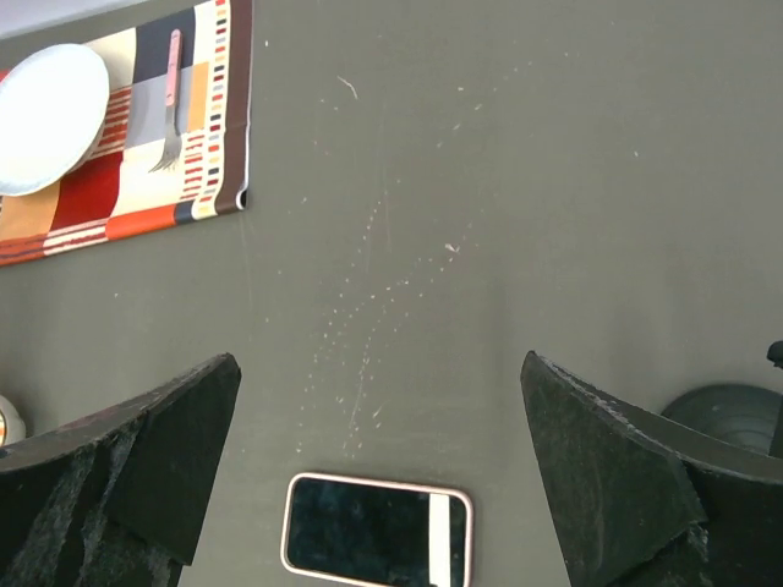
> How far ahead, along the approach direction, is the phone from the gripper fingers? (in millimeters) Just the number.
20
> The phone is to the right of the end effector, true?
no
